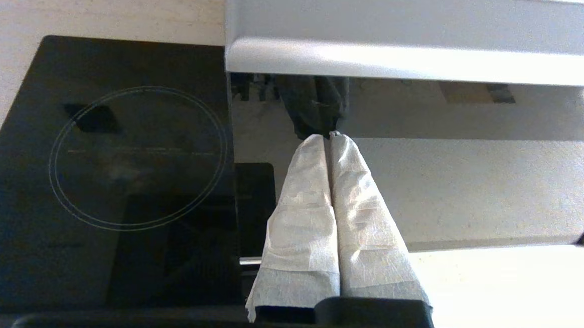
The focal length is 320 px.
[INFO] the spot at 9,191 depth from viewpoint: 12 in
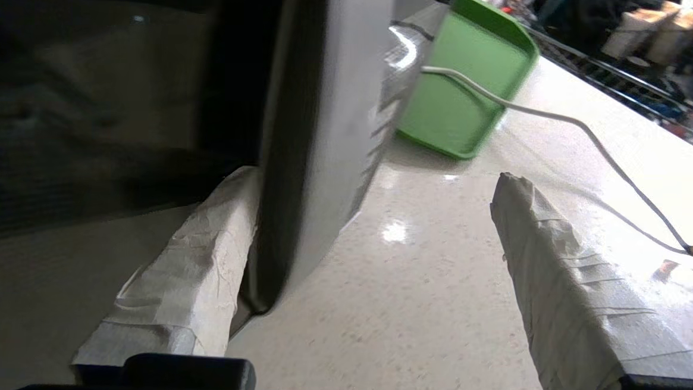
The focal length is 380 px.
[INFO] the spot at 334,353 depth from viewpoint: 10 in
